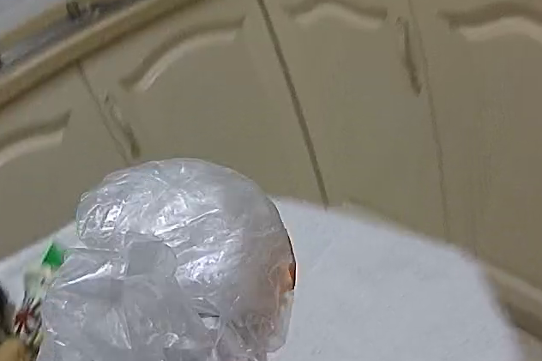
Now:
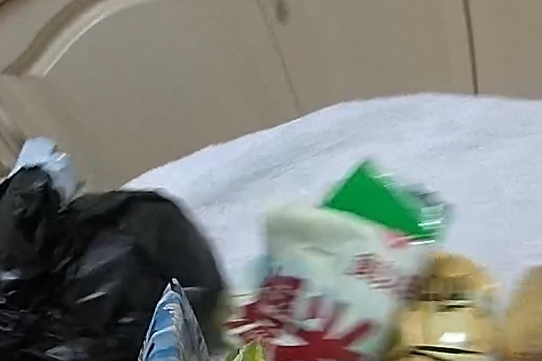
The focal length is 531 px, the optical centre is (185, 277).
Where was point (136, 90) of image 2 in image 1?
[28, 219]
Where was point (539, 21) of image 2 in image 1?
[355, 122]
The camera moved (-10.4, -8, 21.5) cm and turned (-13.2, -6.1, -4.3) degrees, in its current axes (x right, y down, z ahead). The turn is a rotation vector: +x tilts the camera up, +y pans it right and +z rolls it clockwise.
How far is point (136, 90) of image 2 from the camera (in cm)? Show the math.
Match in image 1: (28, 219)
Lens distortion: too large to triangulate
Depth: about 69.2 cm
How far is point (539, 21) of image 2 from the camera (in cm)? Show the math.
Match in image 1: (355, 122)
Lens distortion: too large to triangulate
Depth: about 64.2 cm
